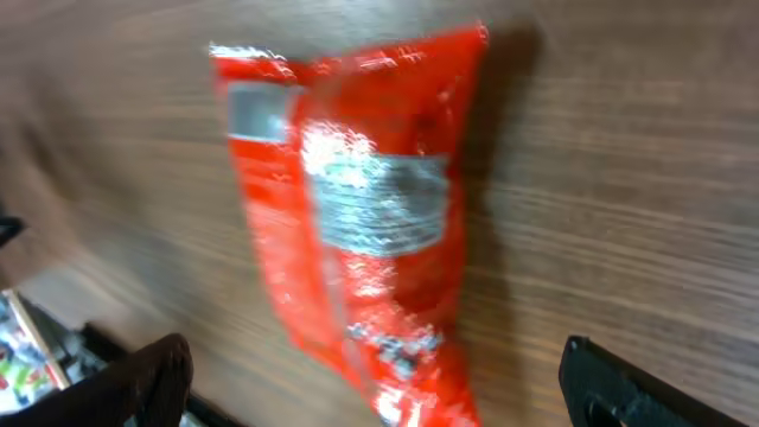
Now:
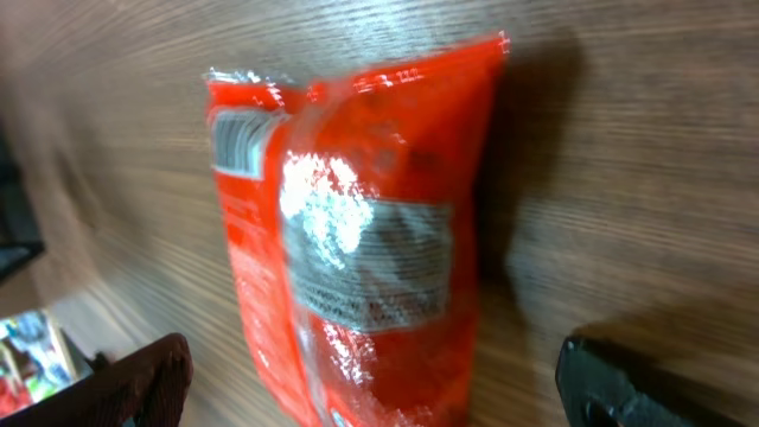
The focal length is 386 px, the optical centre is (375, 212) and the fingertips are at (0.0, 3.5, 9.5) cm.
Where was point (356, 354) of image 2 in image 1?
[376, 273]
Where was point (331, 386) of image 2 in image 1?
[353, 303]
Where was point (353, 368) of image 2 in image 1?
[374, 284]
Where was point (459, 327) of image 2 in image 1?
[451, 249]
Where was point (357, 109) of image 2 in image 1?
[367, 82]
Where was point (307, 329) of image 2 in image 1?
[331, 261]
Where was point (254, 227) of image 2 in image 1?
[276, 184]
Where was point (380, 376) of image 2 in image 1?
[395, 287]
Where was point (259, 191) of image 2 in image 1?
[281, 153]
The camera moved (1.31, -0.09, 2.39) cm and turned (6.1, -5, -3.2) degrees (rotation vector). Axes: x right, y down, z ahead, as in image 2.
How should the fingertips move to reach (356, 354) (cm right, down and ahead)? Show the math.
In image 1: (376, 273)
Lens distortion: small
Corrected for the turn = (376, 273) rotated by (-6.1, 5, 3.2) degrees = (406, 317)
Disparity in x = 406 - 356 = 50 px
Pixels from centre = 406 - 375 = 31 px
Depth = (focal length * move right - pixels from centre * move ahead) / disparity = (386 * 1.31 - 31 * 2.39) / 50 = (505.66 - 74.09) / 50 = 431.57 / 50 = 8.6 cm
Right of the camera = (x - centre x) * depth / focal length = (356 - 375) * 8.6 / 386 = -0.4 cm
Down from the camera = (y - centre y) * depth / focal length = (354 - 212) * 8.6 / 386 = 3.2 cm
Offset = (right, down, depth) - fingertips = (-0.4, 3.2, 8.6) - (0.0, 3.5, 9.5) = (-0.4, -0.3, -0.9) cm
Between the fingers? yes
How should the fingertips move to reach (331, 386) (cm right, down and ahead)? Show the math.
In image 1: (353, 303)
Lens distortion: small
Corrected for the turn = (353, 303) rotated by (-6.1, 5, 3.2) degrees = (380, 347)
Disparity in x = 380 - 331 = 49 px
Pixels from centre = 380 - 375 = 5 px
Depth = (focal length * move right - pixels from centre * move ahead) / disparity = (386 * 1.31 - 5 * 2.39) / 49 = (505.66 - 11.95) / 49 = 493.71 / 49 = 10.1 cm
Right of the camera = (x - centre x) * depth / focal length = (331 - 375) * 10.1 / 386 = -1.2 cm
Down from the camera = (y - centre y) * depth / focal length = (386 - 212) * 10.1 / 386 = 4.6 cm
Offset = (right, down, depth) - fingertips = (-1.2, 4.6, 10.1) - (0.0, 3.5, 9.5) = (-1.2, 1.1, 0.6) cm
Between the fingers? maybe
